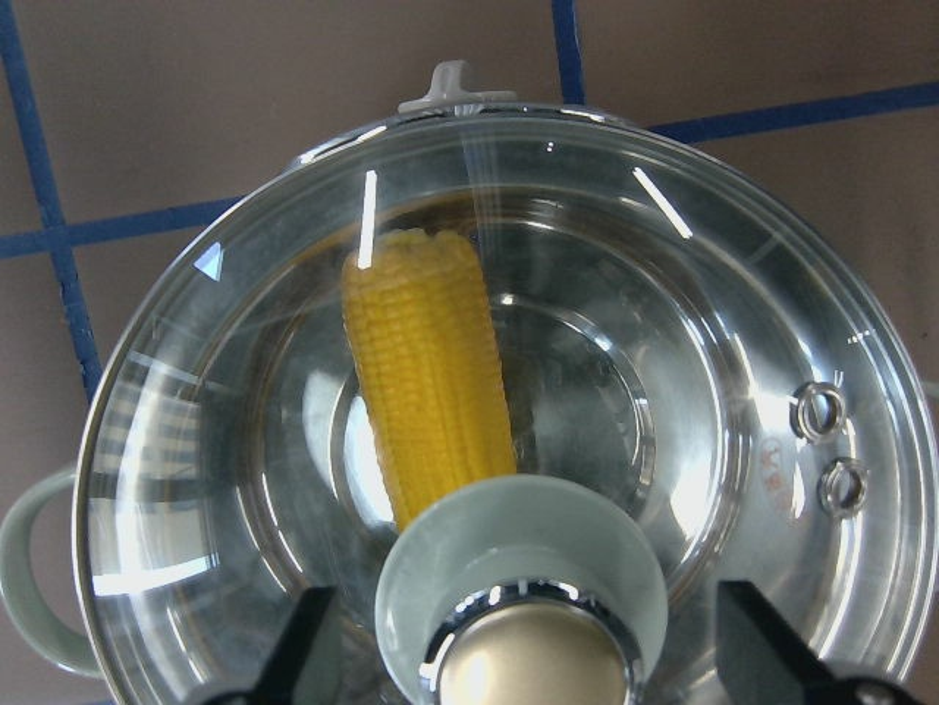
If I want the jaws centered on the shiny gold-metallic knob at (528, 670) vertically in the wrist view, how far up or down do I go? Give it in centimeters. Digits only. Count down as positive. 0.8
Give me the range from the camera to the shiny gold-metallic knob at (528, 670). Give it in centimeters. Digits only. 14.6
